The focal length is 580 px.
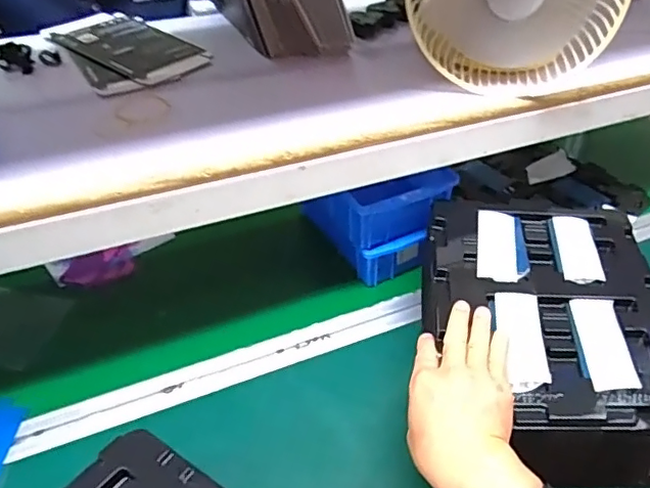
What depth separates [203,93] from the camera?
582 millimetres

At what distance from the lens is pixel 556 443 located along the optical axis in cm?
54.2

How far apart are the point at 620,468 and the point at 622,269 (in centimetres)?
19.6

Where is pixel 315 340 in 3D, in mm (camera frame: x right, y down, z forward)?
(-6, 108, 645)

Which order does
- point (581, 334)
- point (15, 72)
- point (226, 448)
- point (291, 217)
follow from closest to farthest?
1. point (581, 334)
2. point (226, 448)
3. point (15, 72)
4. point (291, 217)

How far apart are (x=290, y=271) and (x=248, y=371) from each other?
251mm

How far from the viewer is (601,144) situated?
38.87 inches

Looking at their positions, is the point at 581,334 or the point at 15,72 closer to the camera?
the point at 581,334

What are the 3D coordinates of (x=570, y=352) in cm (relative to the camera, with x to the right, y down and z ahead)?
(21.5, 9.5, 46.8)

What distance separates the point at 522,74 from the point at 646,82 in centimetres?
15.0

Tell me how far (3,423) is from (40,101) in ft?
0.97

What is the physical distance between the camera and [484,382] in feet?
1.38

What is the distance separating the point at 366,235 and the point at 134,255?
0.29 m

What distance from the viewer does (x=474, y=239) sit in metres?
0.57

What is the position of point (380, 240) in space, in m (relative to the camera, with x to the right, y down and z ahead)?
(0.067, -0.002, 0.651)

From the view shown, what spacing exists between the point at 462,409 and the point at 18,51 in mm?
533

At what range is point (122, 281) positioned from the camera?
2.396 feet

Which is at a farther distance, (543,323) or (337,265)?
(337,265)

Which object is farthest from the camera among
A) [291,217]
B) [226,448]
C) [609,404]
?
[291,217]

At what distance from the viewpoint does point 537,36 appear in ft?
1.81

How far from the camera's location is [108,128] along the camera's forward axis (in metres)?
0.54

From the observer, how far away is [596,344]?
18.69 inches

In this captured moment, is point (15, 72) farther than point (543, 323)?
Yes
